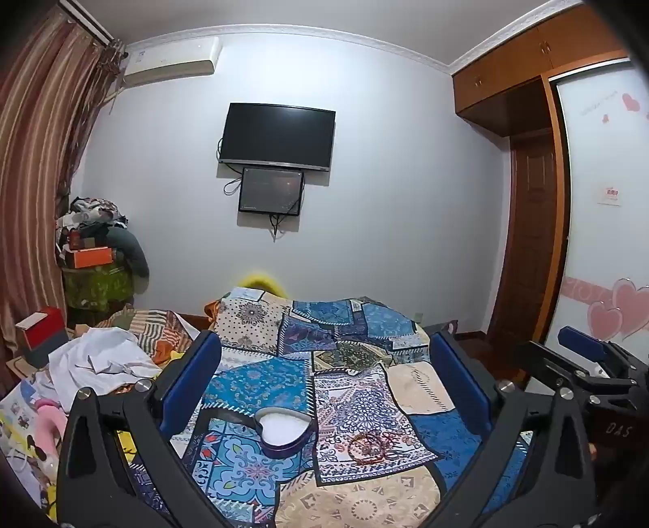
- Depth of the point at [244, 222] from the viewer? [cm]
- 159.0 cm
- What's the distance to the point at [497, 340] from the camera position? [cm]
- 183.4 cm
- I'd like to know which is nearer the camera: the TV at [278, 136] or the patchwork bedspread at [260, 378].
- the patchwork bedspread
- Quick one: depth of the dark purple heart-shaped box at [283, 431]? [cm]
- 33.8 cm
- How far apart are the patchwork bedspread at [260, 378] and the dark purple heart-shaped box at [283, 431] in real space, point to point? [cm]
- 17.6 cm
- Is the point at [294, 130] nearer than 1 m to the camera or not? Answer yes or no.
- no
